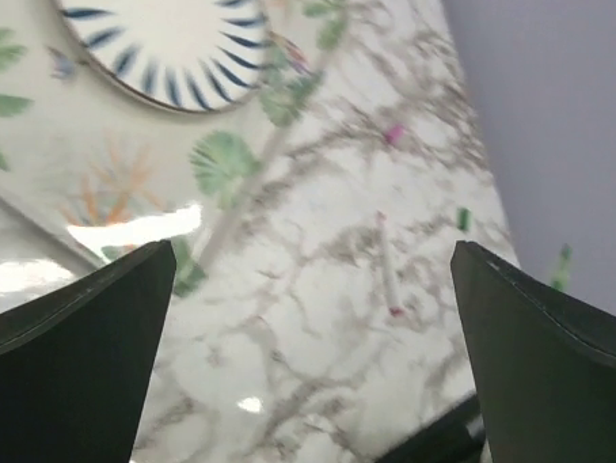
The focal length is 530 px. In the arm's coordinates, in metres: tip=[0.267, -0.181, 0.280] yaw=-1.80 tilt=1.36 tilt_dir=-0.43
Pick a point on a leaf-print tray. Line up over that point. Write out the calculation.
Leaf-print tray: pixel (113, 173)
Going straight down, the gripper lands at: (40, 344)
Offset right in the image ≈ 0.025 m
Offset up in the image ≈ 0.124 m
Image right, in the arm's axes = (cos(yaw), sin(yaw)) = (cos(-1.80), sin(-1.80)) = (-0.227, -0.974)
Image up, in the arm's axes = (-sin(yaw), cos(yaw)) = (0.974, -0.227)
Move = offset right · image right + offset up · image up = 0.025 · (-0.227, -0.974) + 0.124 · (0.974, -0.227) = (0.115, -0.052) m
New position = tip + move = (0.267, -0.181) + (0.115, -0.052) = (0.382, -0.233) m
Length of the move = √(0.115² + (-0.052)²) = 0.126 m
Already lined up (within 0.02 m)? 0.126 ≥ 0.02, so no
